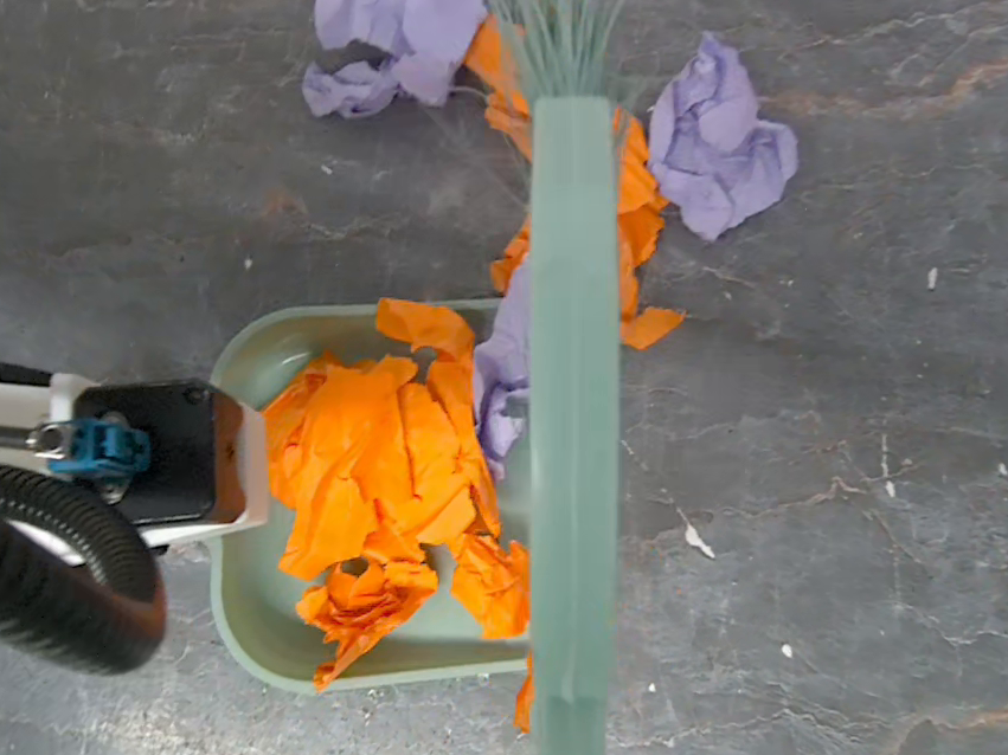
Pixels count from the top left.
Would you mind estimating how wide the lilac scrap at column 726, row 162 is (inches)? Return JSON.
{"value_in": 2.0}
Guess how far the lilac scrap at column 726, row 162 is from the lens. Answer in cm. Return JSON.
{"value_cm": 34.6}
